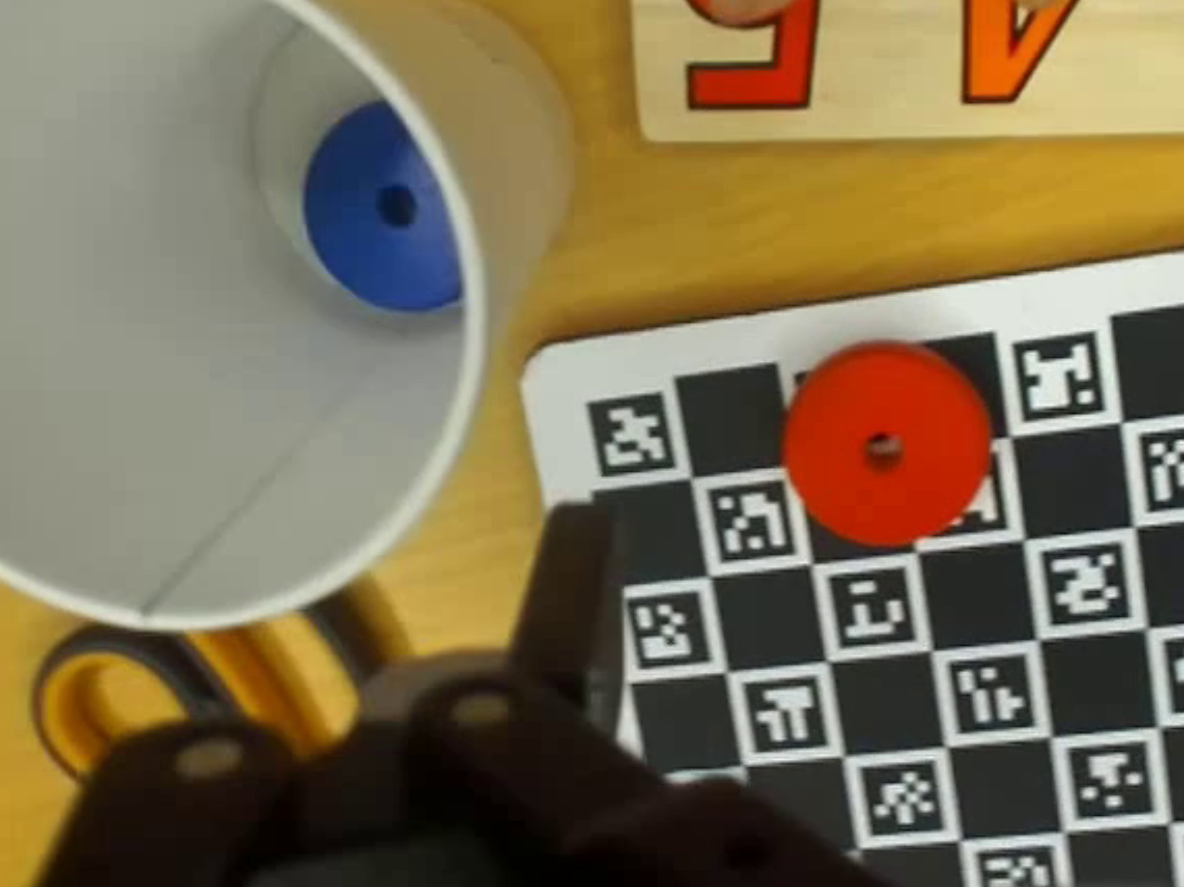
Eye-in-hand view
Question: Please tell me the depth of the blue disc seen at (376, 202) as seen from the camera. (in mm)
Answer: 272 mm.

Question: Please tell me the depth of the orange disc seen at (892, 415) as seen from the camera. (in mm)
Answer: 270 mm.

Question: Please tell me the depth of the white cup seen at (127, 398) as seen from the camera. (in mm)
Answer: 221 mm.

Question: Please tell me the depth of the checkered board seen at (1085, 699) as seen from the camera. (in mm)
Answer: 288 mm.

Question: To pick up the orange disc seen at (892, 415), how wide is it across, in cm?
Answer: 3.7 cm.

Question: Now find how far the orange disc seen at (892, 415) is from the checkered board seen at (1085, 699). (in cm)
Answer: 6.9 cm.

